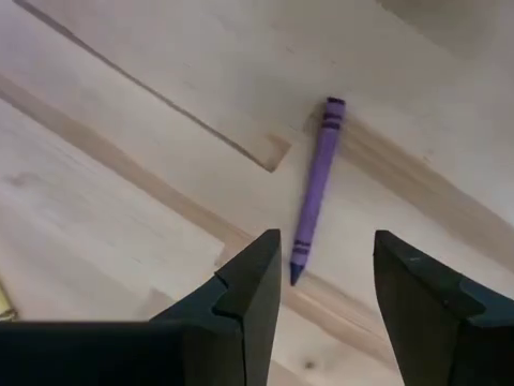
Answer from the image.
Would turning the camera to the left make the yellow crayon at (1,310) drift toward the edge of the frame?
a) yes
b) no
b) no

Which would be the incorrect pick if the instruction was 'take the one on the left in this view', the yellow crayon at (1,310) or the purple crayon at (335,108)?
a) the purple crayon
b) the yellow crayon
a) the purple crayon

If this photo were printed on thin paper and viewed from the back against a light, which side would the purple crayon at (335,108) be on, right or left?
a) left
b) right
a) left

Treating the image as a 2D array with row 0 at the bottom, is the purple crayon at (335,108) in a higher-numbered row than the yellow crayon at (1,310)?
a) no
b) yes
b) yes

